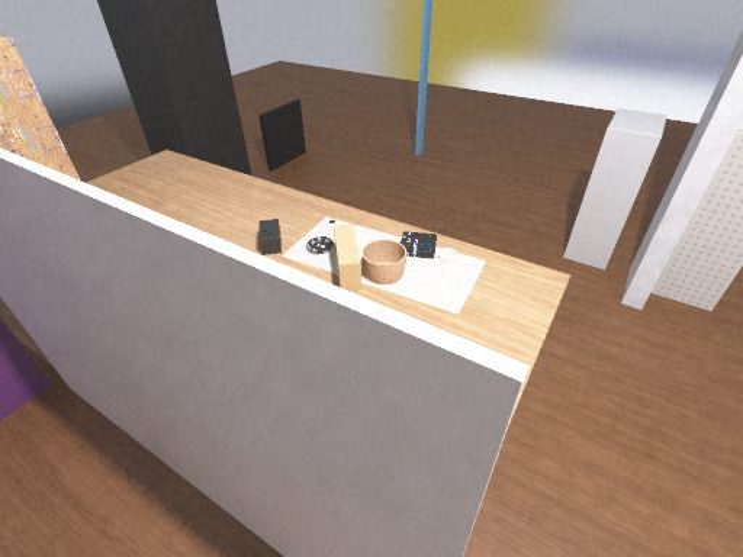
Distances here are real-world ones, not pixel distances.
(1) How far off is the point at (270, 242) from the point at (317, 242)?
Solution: 137 millimetres
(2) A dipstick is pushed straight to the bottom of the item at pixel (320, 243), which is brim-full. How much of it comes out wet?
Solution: 12 millimetres
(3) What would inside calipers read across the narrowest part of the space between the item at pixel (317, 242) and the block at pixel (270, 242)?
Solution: 73 millimetres
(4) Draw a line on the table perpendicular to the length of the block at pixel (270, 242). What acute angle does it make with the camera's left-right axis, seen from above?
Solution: 10°
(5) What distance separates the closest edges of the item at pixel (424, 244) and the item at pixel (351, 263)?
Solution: 125 millimetres
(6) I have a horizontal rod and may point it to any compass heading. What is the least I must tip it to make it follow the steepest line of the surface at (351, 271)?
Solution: 89°
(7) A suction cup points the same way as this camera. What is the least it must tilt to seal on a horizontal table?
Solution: 51°
